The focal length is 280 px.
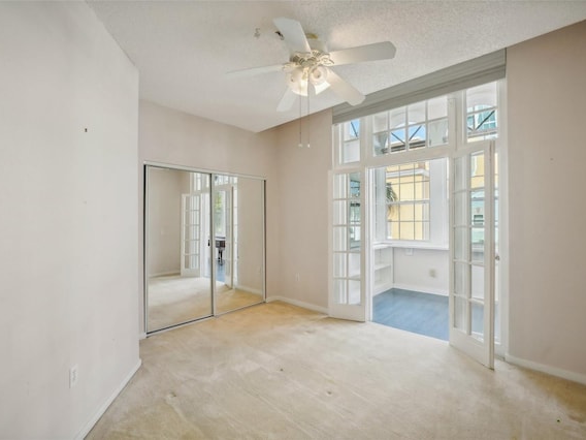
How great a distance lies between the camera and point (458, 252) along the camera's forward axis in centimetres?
278

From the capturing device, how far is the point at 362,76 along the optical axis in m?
2.62

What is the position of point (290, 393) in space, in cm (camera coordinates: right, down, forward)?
(-2, 132, 211)

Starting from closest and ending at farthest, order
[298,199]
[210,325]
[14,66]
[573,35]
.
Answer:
[14,66]
[573,35]
[210,325]
[298,199]

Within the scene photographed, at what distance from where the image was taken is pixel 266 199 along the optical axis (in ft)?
14.6

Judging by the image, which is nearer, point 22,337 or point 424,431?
point 22,337

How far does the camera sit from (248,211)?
429 cm

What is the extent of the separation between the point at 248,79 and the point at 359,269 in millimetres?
2601

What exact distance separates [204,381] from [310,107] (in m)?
3.07

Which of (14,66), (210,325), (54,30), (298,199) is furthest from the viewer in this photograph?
(298,199)

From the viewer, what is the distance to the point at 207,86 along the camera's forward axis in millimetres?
2813

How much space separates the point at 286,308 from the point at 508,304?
271cm

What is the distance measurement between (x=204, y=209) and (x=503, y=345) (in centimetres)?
363

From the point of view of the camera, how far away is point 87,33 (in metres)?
1.78

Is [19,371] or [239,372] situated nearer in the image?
[19,371]

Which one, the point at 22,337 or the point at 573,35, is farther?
the point at 573,35

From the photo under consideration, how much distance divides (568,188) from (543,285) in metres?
0.82

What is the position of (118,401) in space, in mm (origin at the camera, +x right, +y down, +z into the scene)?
(-1262, 1309, 2043)

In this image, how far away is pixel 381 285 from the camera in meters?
5.19

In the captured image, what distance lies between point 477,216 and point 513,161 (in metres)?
0.56

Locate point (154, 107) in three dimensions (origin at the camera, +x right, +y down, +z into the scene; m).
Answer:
(-1.61, -1.31, 3.27)

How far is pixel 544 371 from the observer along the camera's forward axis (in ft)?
7.43

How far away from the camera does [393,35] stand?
6.65ft
